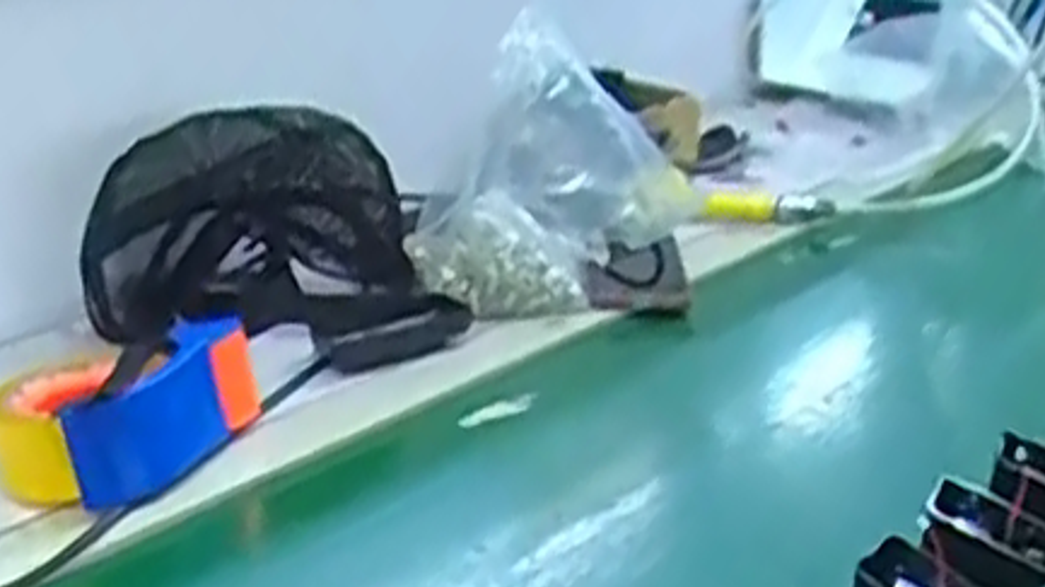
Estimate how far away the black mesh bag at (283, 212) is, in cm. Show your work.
Endpoints: (79, 264), (472, 313)
True size ≈ 28.4 cm
Size in pixels = √((472 - 79)² + (313 - 264)²) = 396 px
Focal length ≈ 1370 px
Depth = focal length × true size / size in pixels = 1370 × 28.4 / 396 = 98.3 cm
